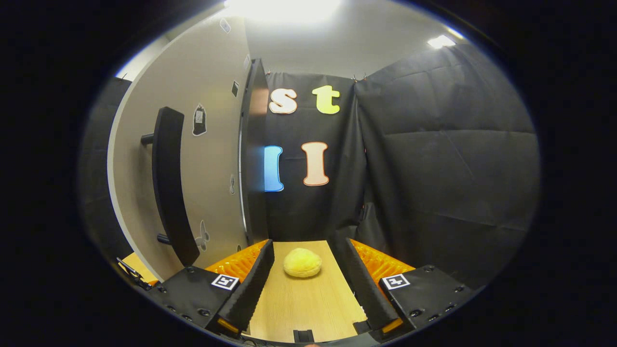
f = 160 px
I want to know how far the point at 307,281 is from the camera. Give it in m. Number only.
0.478

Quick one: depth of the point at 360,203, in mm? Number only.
964

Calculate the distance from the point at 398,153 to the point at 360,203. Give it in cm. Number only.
46.4

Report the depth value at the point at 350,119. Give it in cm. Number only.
99.1

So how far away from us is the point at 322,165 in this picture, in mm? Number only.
982

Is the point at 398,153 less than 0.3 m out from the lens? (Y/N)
N

